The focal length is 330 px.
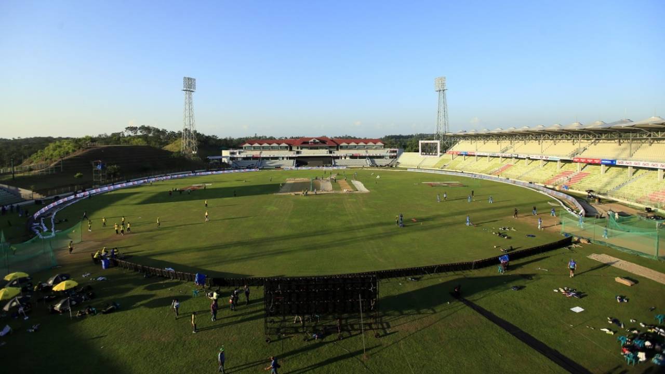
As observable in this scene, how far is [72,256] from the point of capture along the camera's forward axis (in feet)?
82.5

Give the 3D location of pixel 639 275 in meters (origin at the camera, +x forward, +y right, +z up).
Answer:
(20.16, 18.52, -5.31)

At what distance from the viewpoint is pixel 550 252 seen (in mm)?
24250

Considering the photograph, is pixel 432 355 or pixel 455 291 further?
pixel 455 291

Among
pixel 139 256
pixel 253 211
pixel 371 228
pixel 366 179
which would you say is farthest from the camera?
pixel 366 179

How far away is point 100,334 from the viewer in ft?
48.3

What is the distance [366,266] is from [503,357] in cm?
1019

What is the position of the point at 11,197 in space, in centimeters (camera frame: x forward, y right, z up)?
(5025, -4827, -152)

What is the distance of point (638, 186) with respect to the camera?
144 feet

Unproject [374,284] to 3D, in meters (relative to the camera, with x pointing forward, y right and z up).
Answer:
(15.13, 1.89, -4.43)

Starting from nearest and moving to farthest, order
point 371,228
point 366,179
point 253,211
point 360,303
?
point 360,303 < point 371,228 < point 253,211 < point 366,179

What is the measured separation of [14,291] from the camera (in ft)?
53.9

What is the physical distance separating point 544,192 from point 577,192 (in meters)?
4.49

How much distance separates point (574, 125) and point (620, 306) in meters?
58.3

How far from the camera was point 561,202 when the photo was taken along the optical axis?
4331 centimetres

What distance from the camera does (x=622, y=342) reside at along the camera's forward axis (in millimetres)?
13391

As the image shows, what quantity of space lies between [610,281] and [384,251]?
13.5 metres

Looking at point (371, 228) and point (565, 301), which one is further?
point (371, 228)

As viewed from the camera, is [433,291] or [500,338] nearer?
[500,338]

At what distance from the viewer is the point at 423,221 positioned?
34.3 meters

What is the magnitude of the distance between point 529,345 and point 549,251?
13.7 metres

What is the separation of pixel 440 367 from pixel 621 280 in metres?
14.3

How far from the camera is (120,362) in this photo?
12859 mm
